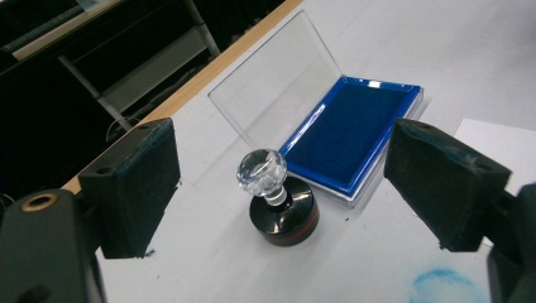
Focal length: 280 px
1. How wide must the gripper open to fit around the faceted crystal knob located at (x=261, y=173), in millimetres? Answer in a sentence.
A grasp on the faceted crystal knob located at (x=261, y=173) requires a jaw opening of about 32 millimetres.
